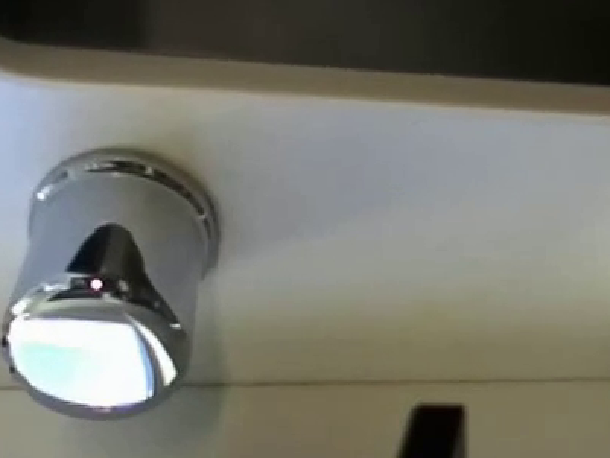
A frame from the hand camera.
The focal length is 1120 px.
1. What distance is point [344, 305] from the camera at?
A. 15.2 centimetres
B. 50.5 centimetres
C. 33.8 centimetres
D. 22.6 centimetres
C
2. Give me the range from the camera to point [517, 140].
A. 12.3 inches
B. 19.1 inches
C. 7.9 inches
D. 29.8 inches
A
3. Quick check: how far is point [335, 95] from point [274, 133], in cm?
1.9 centimetres.
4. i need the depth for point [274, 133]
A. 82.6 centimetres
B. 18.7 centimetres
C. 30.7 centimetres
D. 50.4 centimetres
C
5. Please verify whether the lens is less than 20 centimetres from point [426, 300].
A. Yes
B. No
B
